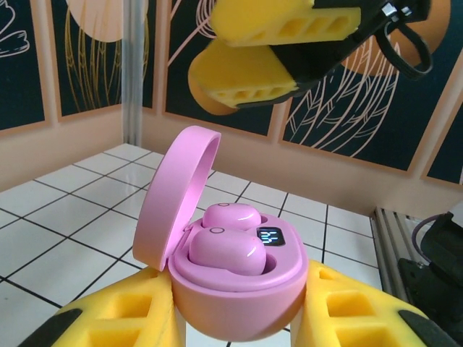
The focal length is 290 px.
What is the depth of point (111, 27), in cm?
70.7
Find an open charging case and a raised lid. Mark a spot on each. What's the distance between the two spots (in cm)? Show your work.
Open charging case: pixel (239, 290), depth ≈ 6.4 cm
Raised lid: pixel (177, 196), depth ≈ 6.2 cm
Difference across the image ≈ 2.5 cm
Depth difference = 6.4 - 6.2 = 0.2 cm
Total distance = √(difference across the image² + depth difference²) = √(2.5² + 0.2²) = 2.5 cm
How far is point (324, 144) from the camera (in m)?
0.72
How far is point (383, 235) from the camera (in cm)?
61.5
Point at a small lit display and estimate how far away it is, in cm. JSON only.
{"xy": [271, 236], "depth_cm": 9.0}
